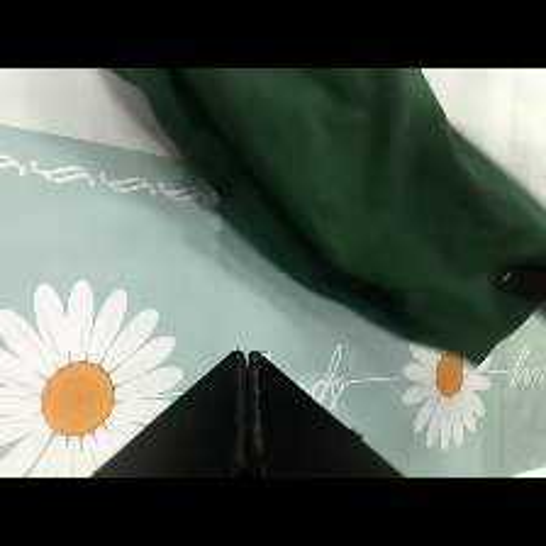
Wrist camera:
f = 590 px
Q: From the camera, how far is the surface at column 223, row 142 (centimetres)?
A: It's about 33.9 cm away.
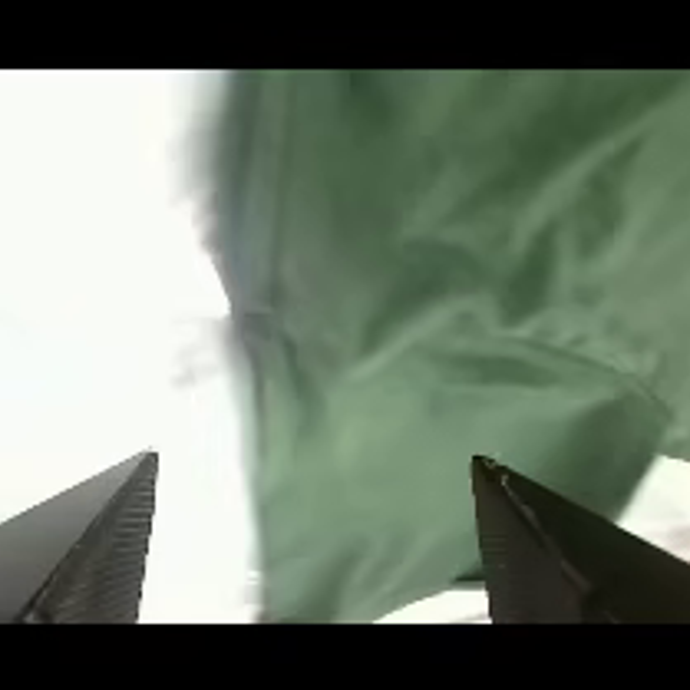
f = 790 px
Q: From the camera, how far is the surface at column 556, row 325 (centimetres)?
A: It's about 25.5 cm away.
